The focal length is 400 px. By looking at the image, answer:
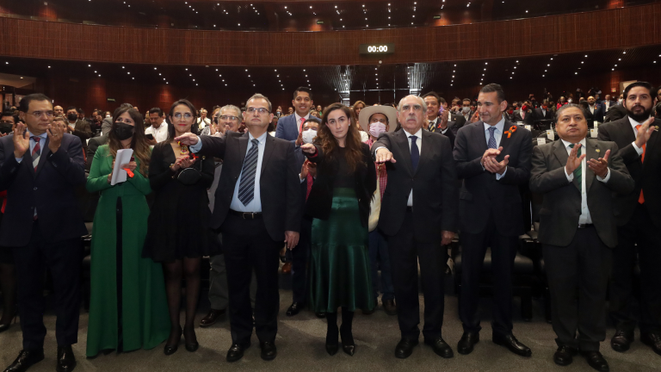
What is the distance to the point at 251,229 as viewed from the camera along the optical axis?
2.61m

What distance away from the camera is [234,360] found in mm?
2607

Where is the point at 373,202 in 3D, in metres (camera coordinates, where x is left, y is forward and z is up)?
(-0.35, 3.21, -0.13)

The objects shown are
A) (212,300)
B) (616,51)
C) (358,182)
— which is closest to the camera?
(358,182)

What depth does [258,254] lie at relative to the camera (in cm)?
263

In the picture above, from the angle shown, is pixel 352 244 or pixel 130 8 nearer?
pixel 352 244

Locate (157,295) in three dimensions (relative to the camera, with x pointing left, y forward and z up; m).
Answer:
(1.21, 2.80, -0.77)

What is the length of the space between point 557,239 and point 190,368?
8.02ft

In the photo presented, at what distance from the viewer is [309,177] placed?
3373mm

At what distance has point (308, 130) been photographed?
2973 millimetres

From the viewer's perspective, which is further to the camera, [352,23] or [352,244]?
[352,23]

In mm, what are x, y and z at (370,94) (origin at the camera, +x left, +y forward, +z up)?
(-1802, 18094, 4128)

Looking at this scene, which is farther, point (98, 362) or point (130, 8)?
point (130, 8)

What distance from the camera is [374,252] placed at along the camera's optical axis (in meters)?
3.64

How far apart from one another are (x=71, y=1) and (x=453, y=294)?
17490 millimetres

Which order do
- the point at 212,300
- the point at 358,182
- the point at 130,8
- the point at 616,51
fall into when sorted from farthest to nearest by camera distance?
the point at 130,8
the point at 616,51
the point at 212,300
the point at 358,182

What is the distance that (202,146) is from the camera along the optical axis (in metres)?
2.48

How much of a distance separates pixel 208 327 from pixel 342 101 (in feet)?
55.5

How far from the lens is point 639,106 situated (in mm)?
2818

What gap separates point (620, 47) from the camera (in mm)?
12406

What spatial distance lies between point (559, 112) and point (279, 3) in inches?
567

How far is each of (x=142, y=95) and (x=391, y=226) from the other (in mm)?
17447

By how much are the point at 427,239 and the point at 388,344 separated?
83 centimetres
